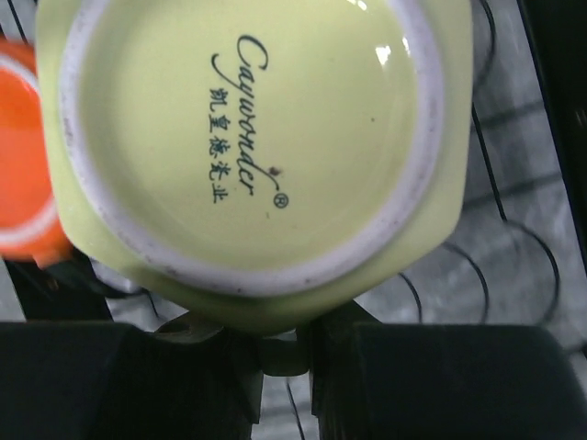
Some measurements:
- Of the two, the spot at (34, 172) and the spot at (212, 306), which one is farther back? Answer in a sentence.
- My answer is the spot at (34, 172).
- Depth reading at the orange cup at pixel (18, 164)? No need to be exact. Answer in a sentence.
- It's about 132 millimetres away.
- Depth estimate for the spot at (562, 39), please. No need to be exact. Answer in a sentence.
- The spot at (562, 39) sits about 146 millimetres away.
